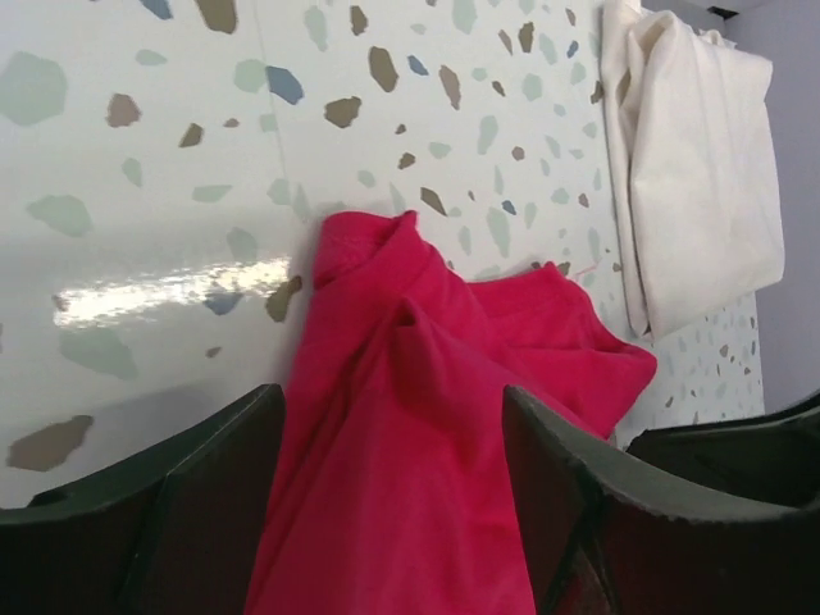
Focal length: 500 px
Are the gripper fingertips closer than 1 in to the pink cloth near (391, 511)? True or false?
false
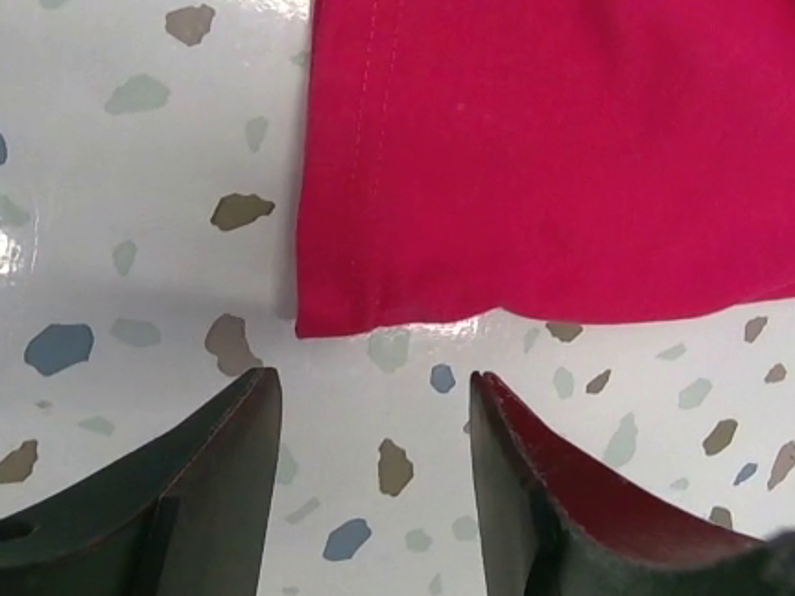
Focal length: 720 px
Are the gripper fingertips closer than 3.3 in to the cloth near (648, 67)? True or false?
false
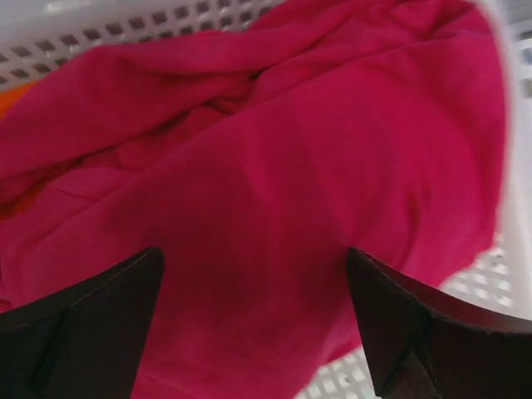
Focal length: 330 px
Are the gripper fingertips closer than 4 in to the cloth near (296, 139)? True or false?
true
